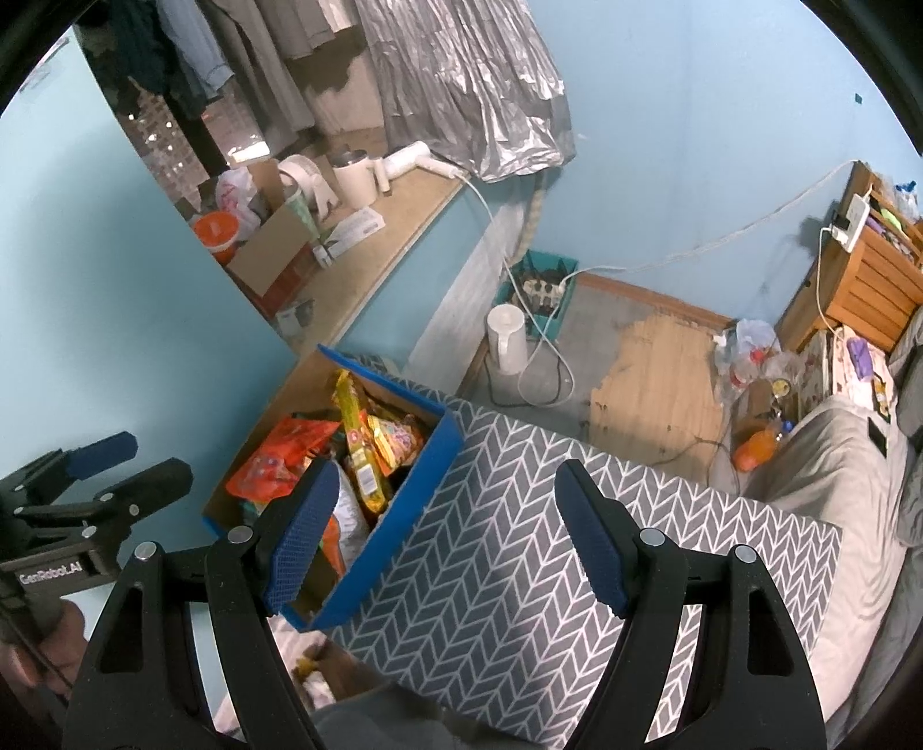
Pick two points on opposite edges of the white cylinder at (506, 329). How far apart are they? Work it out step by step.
Real size ~ 24.5 cm
Edge pixels: (504, 303), (510, 374)
Size in pixels = sqrt((510 - 504)**2 + (374 - 303)**2) = 71 px
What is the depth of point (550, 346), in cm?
131.2
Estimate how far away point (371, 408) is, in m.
0.481
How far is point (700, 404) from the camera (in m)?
1.060
